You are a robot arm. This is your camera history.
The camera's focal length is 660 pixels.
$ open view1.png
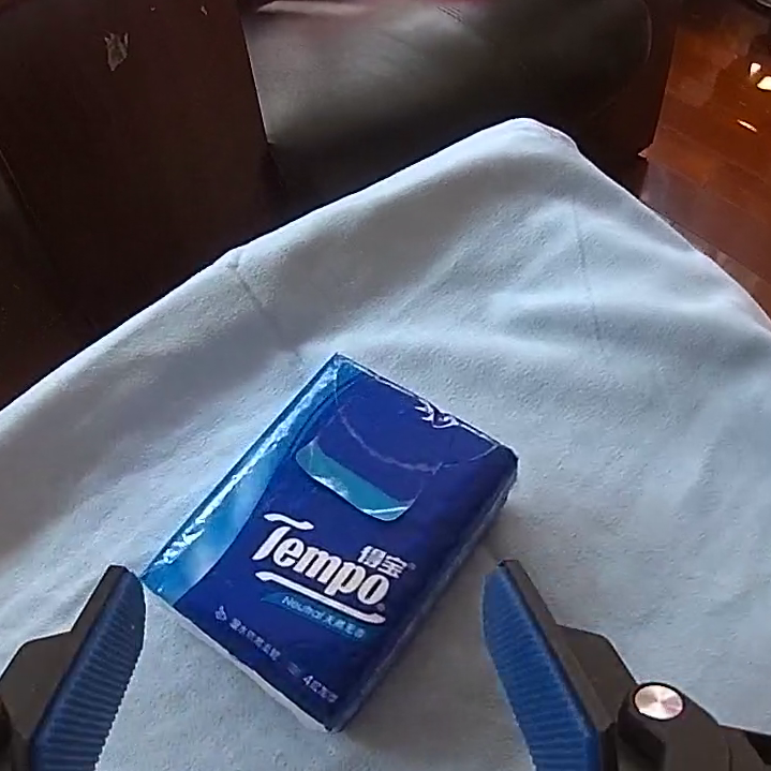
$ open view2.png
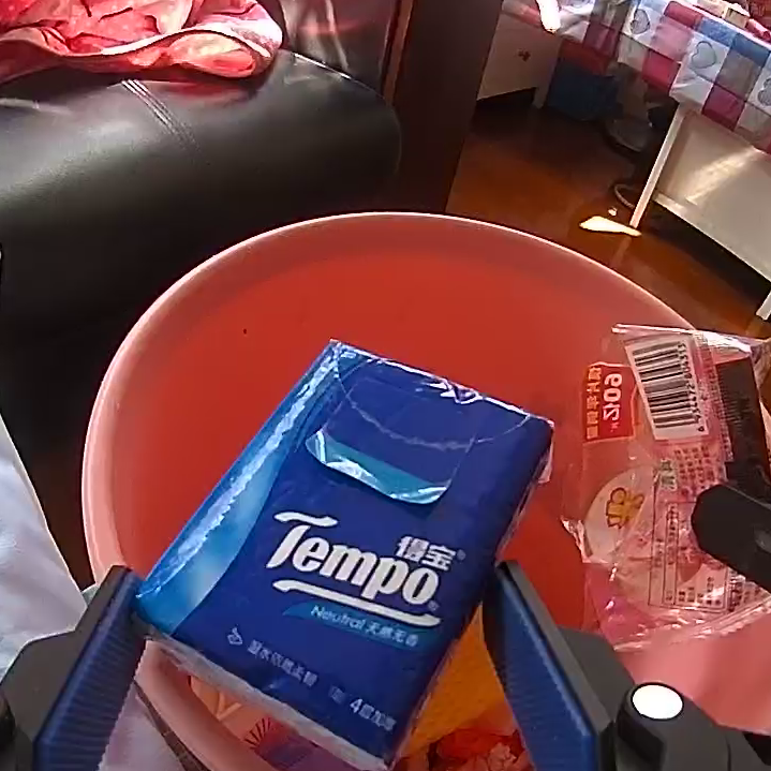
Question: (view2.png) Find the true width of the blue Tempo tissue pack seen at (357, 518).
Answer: 0.053 metres

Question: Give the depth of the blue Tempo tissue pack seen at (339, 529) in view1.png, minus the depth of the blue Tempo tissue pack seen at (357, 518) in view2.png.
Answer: 0.023 metres

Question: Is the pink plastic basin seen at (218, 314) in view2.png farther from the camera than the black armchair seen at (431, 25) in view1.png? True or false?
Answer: False

